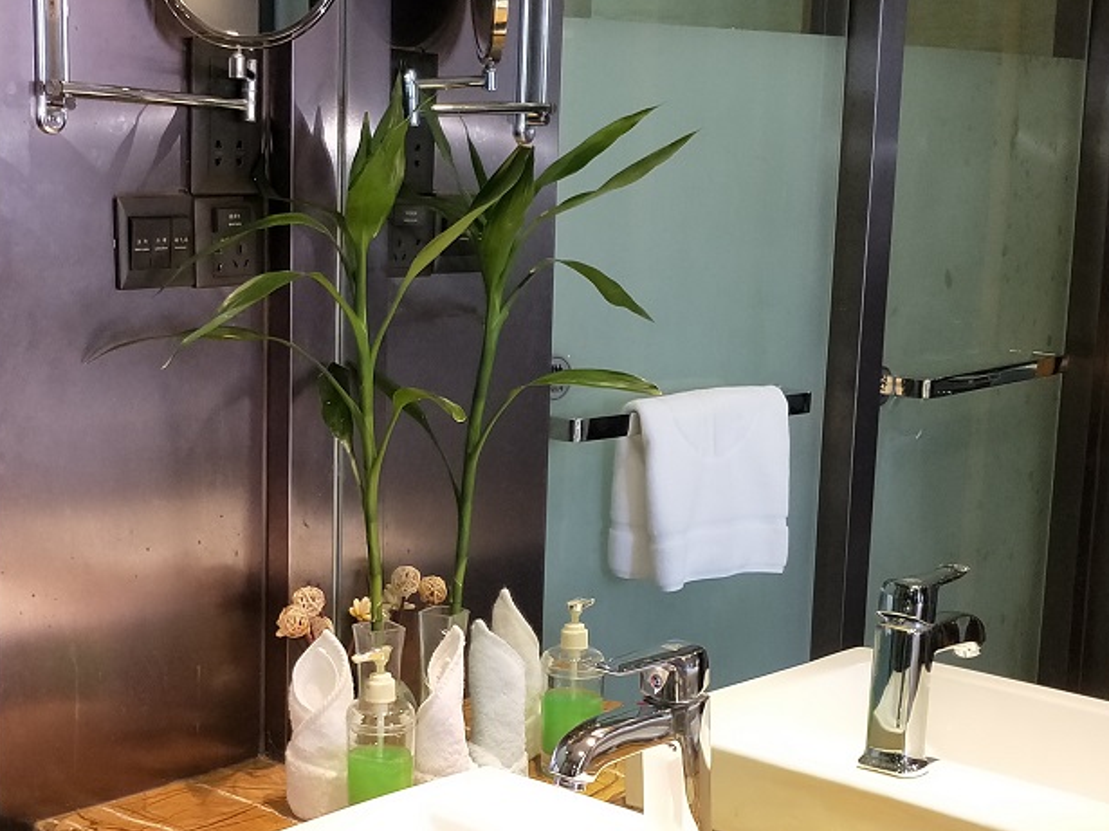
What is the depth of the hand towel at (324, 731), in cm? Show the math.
Edges: (320, 616), (312, 820)
True size ≈ 19.9 cm
Apparent size = √((320 − 312)² + (820 − 616)²) = 204 px
Focal length ≈ 1660 px
Depth = focal length × true size ÷ apparent size = 1660 × 19.9 ÷ 204 = 161.9 cm
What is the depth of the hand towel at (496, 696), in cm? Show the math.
Edges: (484, 621), (483, 766)
True size ≈ 14.3 cm
Apparent size = √((484 − 483)² + (766 − 621)²) = 145 px
Depth = focal length × true size ÷ apparent size = 1660 × 14.3 ÷ 145 = 163.7 cm
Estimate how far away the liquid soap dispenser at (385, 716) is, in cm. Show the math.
Edges: (381, 648), (378, 797)
True size ≈ 13.6 cm
Apparent size = √((381 − 378)² + (797 − 648)²) = 149 px
Depth = focal length × true size ÷ apparent size = 1660 × 13.6 ÷ 149 = 151.5 cm
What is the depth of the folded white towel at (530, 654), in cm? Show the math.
Edges: (496, 598), (541, 752)
True size ≈ 16.9 cm
Apparent size = √((541 − 496)² + (752 − 598)²) = 160 px
Depth = focal length × true size ÷ apparent size = 1660 × 16.9 ÷ 160 = 175.3 cm
